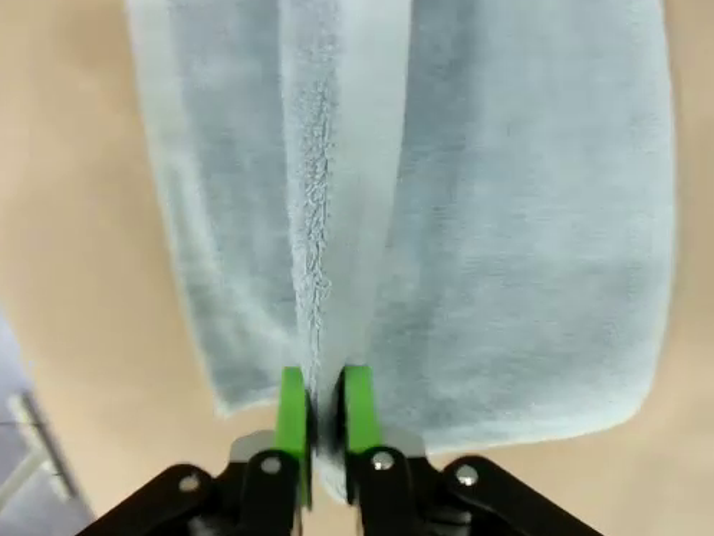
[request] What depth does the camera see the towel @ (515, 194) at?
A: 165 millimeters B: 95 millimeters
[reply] A
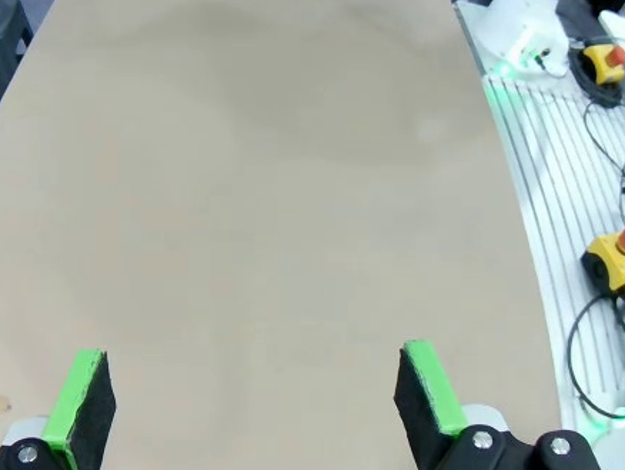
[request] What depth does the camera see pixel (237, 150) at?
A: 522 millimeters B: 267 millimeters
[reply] A
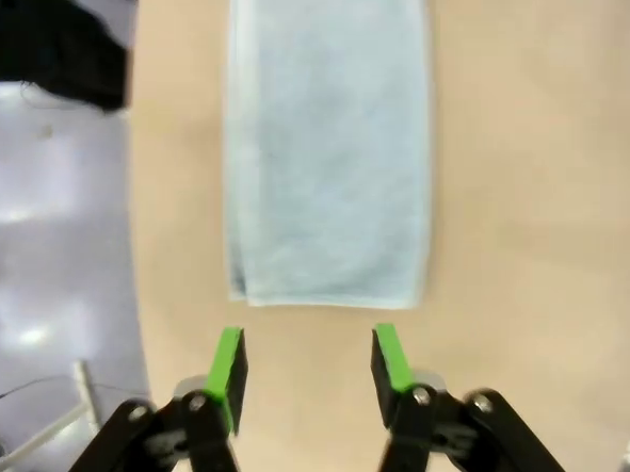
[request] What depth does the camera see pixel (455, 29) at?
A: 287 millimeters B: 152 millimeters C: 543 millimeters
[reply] A
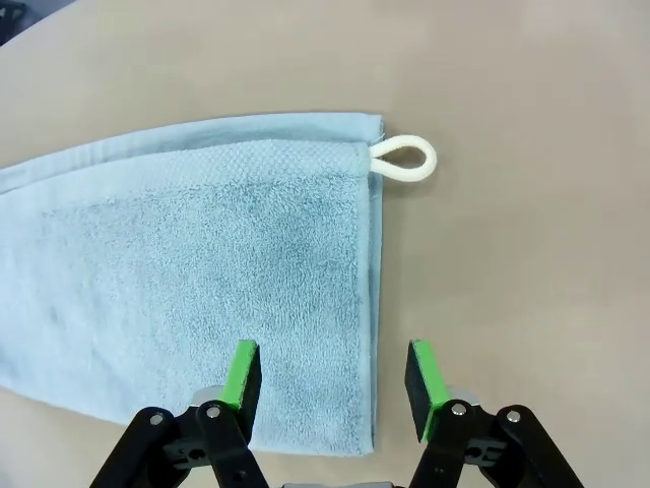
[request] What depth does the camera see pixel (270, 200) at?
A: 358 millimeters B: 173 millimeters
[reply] B
